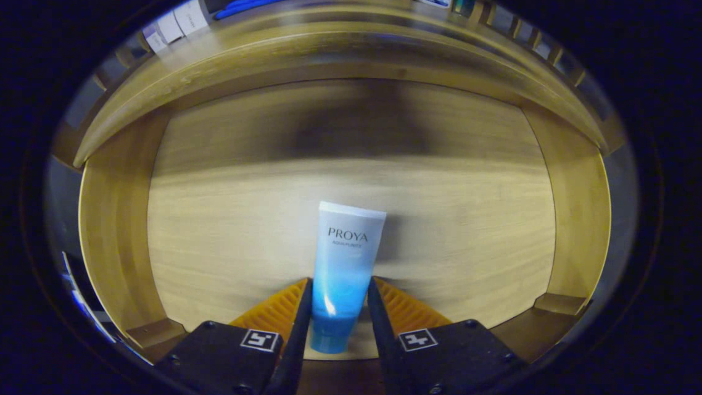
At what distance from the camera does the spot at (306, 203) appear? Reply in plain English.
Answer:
About 0.141 metres from the camera.
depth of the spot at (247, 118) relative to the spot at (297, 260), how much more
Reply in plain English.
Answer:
0.023 metres behind.
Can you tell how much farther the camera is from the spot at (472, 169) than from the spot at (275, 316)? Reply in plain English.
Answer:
0.068 metres, approximately.
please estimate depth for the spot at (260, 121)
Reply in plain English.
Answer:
About 0.155 metres.
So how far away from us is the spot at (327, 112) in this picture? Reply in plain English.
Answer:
It's roughly 0.157 metres from the lens.
